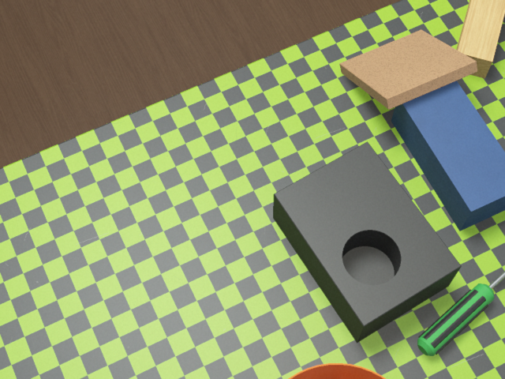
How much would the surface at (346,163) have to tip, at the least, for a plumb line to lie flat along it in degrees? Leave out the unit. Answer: 90
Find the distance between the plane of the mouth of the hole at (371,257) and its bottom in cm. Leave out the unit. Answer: 3.3
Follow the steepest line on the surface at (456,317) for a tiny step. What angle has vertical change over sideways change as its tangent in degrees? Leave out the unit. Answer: 7
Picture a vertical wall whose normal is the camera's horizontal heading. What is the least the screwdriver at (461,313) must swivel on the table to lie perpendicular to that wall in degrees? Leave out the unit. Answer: 50
